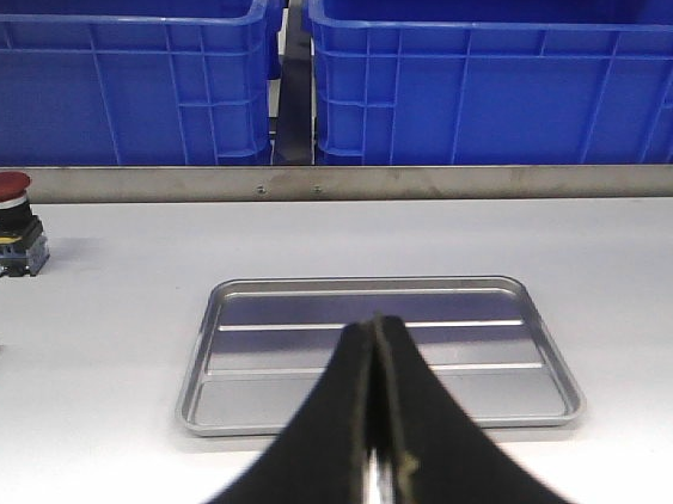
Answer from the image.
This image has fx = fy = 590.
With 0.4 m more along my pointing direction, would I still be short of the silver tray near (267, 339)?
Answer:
no
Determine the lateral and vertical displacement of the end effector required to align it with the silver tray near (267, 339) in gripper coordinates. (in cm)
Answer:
It's 7 cm left and 16 cm down in the gripper's frame.
